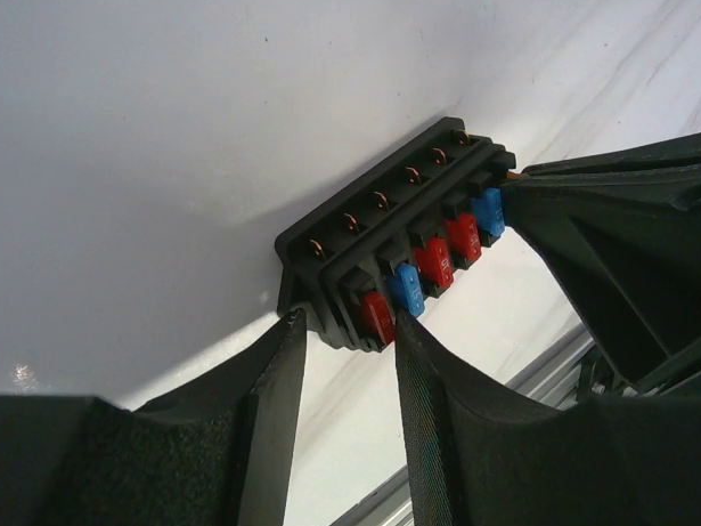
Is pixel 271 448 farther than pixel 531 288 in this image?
No

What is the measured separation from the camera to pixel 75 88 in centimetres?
10.1

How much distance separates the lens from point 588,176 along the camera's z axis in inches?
5.11

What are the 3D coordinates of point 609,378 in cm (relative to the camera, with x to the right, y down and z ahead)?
(23.6, 10.5, 40.4)

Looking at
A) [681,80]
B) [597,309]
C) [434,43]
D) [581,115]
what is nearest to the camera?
[597,309]

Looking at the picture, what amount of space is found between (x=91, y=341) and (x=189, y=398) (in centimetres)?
6.0

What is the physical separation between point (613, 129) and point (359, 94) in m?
0.223

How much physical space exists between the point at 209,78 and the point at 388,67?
0.216 feet

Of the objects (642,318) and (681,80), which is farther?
(681,80)

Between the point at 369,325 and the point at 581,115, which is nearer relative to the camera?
the point at 369,325

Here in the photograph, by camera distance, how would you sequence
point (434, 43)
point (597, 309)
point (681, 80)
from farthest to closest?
point (681, 80) → point (434, 43) → point (597, 309)

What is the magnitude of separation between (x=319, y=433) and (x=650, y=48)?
0.317 meters

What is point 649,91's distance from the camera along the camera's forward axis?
310 millimetres

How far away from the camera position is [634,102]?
300 millimetres

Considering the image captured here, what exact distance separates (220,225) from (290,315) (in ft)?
0.114

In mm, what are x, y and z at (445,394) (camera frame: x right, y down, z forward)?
(17, 23, 80)

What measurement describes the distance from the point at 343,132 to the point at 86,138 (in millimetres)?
78

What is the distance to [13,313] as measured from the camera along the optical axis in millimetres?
106

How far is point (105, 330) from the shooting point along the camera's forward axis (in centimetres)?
12.1

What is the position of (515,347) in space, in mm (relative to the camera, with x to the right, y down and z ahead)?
(108, 55, 292)

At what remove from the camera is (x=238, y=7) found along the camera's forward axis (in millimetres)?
118

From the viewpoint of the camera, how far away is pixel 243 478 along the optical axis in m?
0.072

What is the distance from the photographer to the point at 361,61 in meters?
0.148
